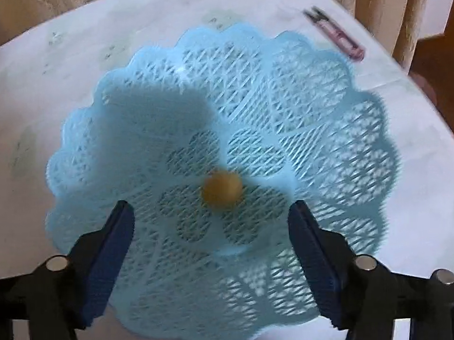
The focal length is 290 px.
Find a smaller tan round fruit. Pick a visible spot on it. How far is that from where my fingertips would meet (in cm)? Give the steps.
Where the fingertips would meet: at (211, 213), depth: about 12.9 cm
Smaller tan round fruit: at (223, 186), depth: about 18.0 cm
Forward = object depth - fingertip depth = 18.0 - 12.9 = 5.1 cm
Right of the fingertips: about 0.8 cm
Down from the fingertips: about -0.3 cm
Total distance = sqrt(forward^2 + right^2 + down^2) = sqrt(5.1^2 + 0.8^2 + (-0.3)^2) = 5.2 cm
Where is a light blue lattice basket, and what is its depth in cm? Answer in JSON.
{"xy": [276, 111], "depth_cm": 21.9}
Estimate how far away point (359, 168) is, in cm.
15.6
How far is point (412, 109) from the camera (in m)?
0.206
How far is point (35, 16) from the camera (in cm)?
60.8
